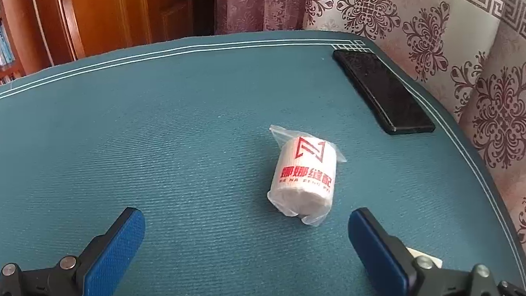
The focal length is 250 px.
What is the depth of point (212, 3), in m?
0.79
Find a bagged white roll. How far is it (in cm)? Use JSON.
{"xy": [303, 184], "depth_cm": 12.8}
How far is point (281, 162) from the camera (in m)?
0.15
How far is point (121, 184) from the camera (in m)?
0.17
